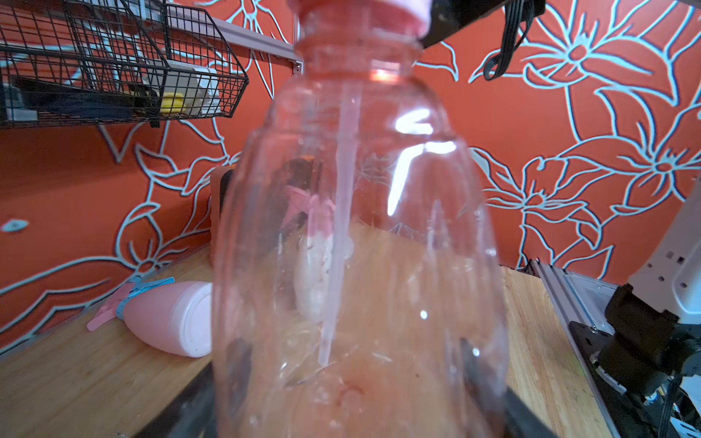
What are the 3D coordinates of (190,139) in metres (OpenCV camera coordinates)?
(-0.318, -0.131, 0.472)

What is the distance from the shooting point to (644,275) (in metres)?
0.339

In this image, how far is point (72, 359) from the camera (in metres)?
0.297

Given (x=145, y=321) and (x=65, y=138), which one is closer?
(x=145, y=321)

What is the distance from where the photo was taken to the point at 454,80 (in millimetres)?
585

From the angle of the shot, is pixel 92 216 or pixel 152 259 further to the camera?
pixel 152 259

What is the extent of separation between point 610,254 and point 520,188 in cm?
25.2

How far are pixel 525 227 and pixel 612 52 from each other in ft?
1.200

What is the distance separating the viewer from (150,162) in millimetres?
418

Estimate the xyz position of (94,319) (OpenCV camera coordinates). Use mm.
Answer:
(-354, 138, 333)

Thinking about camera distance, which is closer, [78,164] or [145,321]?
[145,321]

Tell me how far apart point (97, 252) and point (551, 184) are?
89.5cm

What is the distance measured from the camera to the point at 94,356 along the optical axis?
0.304 metres

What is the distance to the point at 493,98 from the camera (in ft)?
1.860

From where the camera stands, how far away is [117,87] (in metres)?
0.261

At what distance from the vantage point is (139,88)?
0.271 metres

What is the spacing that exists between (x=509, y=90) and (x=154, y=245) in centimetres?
79.1
